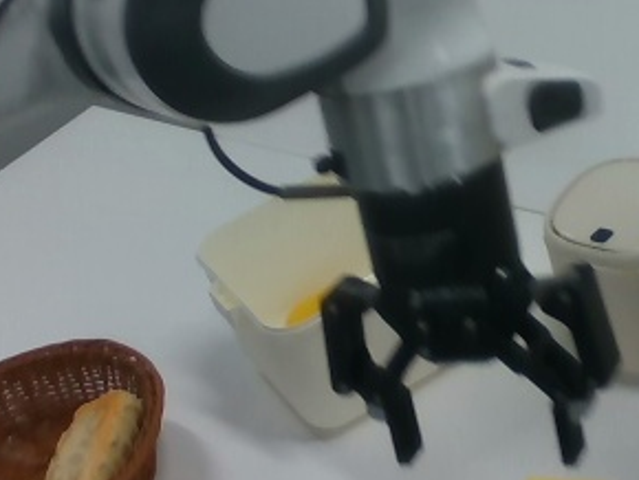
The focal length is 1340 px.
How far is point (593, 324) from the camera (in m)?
0.636
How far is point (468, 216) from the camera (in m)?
0.616
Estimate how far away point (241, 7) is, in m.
0.520
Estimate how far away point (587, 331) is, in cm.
63.3
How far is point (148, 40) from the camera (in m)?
0.519
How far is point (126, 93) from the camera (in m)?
0.560
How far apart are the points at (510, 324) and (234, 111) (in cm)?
18.7
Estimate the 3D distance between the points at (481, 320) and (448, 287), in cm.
3.2
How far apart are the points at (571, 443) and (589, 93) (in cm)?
17.4
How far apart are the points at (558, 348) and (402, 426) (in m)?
0.096
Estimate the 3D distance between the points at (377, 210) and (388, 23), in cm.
9.4
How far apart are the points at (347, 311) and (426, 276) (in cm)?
7.3
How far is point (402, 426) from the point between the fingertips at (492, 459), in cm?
5.0
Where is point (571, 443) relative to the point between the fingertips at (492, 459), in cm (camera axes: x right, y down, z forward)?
3.8, -1.5, -3.4
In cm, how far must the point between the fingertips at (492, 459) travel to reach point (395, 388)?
6.4
